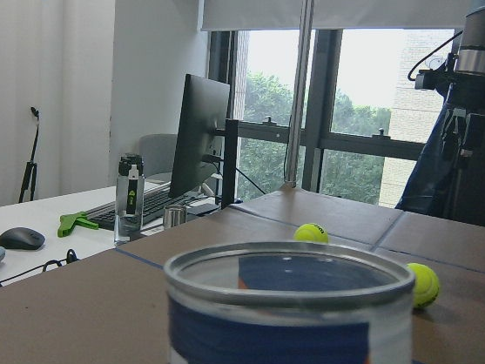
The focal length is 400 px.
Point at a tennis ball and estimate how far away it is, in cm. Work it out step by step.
Position in the image: (427, 286)
Endpoints: (422, 264), (428, 305)
Apparent size = √((428 − 422)² + (305 − 264)²) = 41 px
Actual size ≈ 6.1 cm
Depth = focal length × actual size / apparent size = 400 × 6.1 / 41 = 59.5 cm
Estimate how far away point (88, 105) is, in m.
2.361
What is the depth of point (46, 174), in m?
2.496
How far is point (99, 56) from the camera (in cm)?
228.3
